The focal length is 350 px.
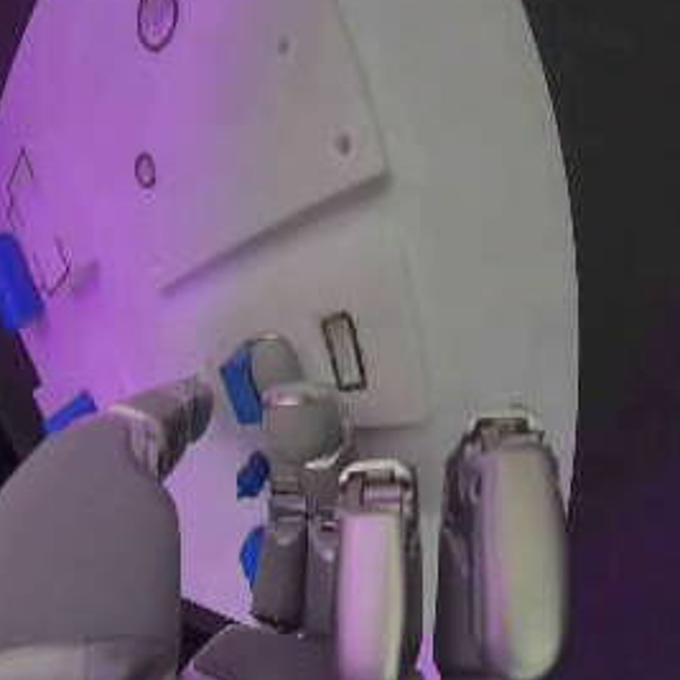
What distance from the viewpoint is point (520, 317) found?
10.7 cm

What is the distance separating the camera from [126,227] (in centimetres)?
14.2

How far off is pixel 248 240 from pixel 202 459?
0.361 ft

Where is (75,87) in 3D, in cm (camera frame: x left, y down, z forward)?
(11.9, -11.1, 12.4)

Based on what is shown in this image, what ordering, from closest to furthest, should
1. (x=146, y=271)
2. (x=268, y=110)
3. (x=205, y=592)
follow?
(x=268, y=110)
(x=146, y=271)
(x=205, y=592)

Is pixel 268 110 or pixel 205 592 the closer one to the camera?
pixel 268 110

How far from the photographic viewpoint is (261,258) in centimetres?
12.9

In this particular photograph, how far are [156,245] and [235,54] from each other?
73 millimetres

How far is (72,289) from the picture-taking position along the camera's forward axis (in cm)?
17.5

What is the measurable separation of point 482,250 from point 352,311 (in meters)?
0.045

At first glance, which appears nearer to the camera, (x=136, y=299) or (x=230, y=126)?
(x=230, y=126)

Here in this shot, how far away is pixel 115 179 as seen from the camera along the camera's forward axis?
0.431 feet

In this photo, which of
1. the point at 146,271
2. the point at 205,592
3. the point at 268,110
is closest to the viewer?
the point at 268,110

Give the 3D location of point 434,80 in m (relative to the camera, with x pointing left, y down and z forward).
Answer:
(-0.031, -0.062, 0.095)

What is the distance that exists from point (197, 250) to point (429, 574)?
0.506 feet

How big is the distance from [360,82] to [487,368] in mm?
81

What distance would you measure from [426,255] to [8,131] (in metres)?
0.268

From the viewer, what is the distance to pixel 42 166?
0.139 m

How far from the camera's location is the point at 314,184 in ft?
0.355

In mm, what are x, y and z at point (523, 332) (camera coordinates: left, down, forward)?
(-60, -4, 108)

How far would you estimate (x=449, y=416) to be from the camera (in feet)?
0.408

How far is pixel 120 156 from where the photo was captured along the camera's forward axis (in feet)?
0.416
